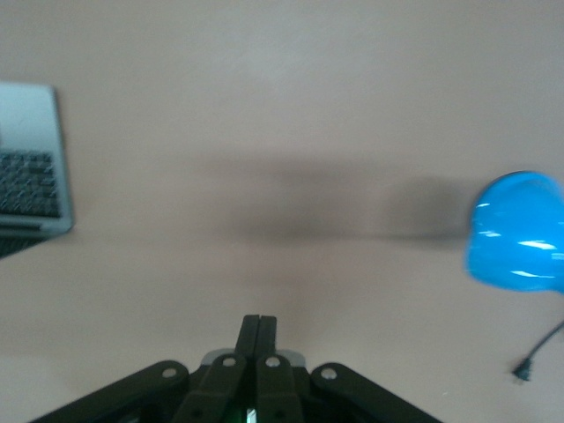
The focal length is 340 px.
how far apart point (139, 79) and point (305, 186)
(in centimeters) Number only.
27.8
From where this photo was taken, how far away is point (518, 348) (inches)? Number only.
24.5
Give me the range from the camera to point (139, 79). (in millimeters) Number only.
468
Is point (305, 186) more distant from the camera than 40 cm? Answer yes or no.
Yes
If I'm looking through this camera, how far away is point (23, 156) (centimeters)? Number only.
49.1
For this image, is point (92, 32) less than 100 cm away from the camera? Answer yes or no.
Yes
